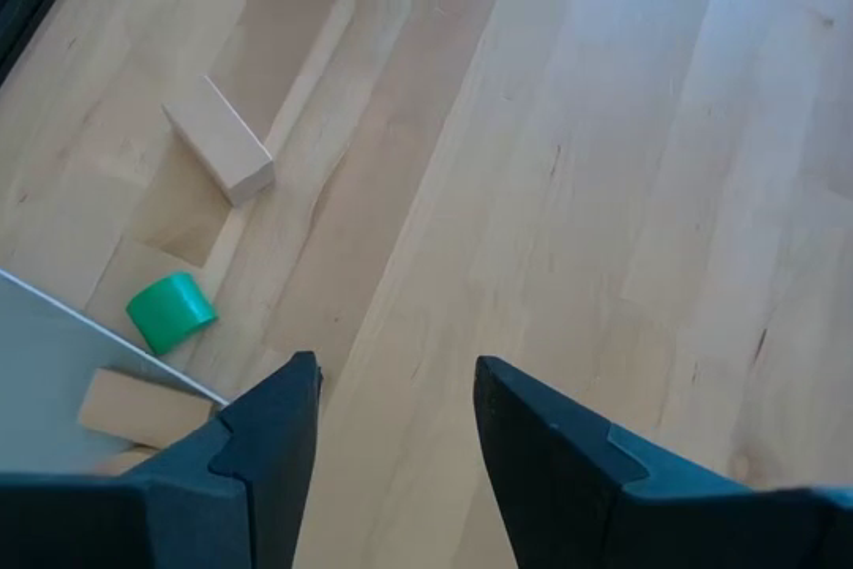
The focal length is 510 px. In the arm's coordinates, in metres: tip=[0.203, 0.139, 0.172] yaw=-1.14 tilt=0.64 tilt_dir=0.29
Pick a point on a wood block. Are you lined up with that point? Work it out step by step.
Wood block: at (206, 119)
Where the gripper would land, going straight down: (340, 415)
Offset right in the image ≈ -0.076 m
Offset up in the image ≈ 0.153 m
Image right, in the arm's axes = (cos(yaw), sin(yaw)) = (cos(-1.14), sin(-1.14)) = (0.418, -0.909)
Image up, in the arm's axes = (-sin(yaw), cos(yaw)) = (0.909, 0.418)
Move = offset right · image right + offset up · image up = -0.076 · (0.418, -0.909) + 0.153 · (0.909, 0.418) = (0.107, 0.133) m
Target = tip + move = (0.203, 0.139) + (0.107, 0.133) = (0.310, 0.272) m
Length of the move = √(0.107² + 0.133²) = 0.171 m
Lined up (within 0.02 m)? 0.171 ≥ 0.02, so no
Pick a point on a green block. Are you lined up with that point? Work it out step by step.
Green block: at (169, 310)
Where the gripper would land, going straight down: (340, 415)
Offset right in the image ≈ -0.091 m
Offset up in the image ≈ 0.052 m
Image right, in the arm's axes = (cos(yaw), sin(yaw)) = (cos(-1.14), sin(-1.14)) = (0.418, -0.909)
Image up, in the arm's axes = (-sin(yaw), cos(yaw)) = (0.909, 0.418)
Move = offset right · image right + offset up · image up = -0.091 · (0.418, -0.909) + 0.052 · (0.909, 0.418) = (0.009, 0.104) m
Target = tip + move = (0.203, 0.139) + (0.009, 0.104) = (0.212, 0.243) m
Length of the move = √(0.009² + 0.104²) = 0.104 m
Lined up (within 0.02 m)? 0.104 ≥ 0.02, so no
